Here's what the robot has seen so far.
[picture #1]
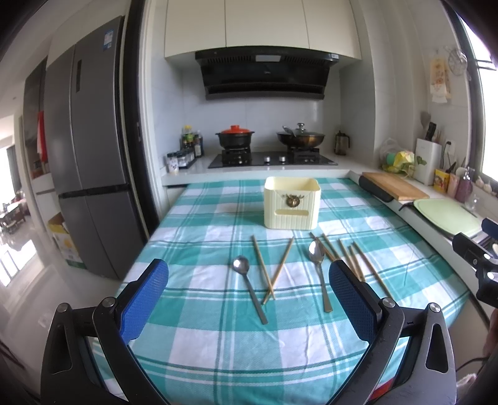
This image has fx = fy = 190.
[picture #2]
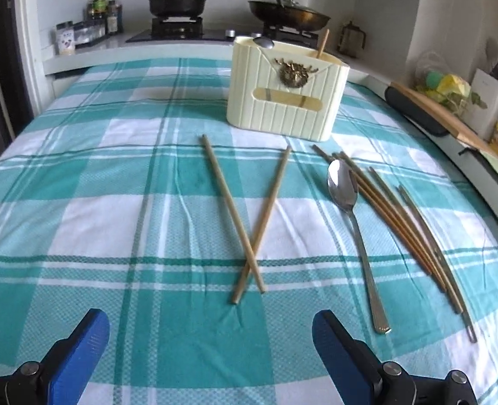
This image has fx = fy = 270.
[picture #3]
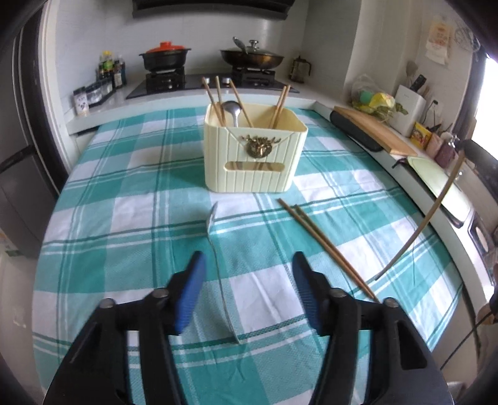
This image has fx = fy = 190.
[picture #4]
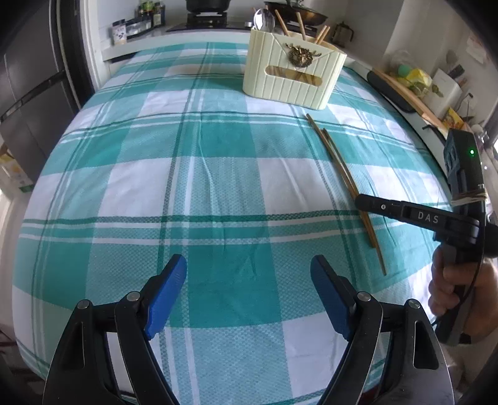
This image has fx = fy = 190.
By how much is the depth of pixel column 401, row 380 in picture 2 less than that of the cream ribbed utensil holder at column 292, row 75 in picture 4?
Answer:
7.7in
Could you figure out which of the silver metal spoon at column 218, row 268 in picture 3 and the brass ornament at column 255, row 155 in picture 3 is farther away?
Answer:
the brass ornament
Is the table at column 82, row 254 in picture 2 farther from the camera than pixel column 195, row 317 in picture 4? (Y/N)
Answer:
Y
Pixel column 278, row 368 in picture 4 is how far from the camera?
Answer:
~4.4in
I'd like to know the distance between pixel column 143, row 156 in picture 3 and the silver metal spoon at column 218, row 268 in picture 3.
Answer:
~12.7in
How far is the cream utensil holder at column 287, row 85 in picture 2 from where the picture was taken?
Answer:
~13.2in
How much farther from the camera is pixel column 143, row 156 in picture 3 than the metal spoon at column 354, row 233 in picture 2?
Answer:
5.4in
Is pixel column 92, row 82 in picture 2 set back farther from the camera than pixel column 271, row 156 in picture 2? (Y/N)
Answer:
Y
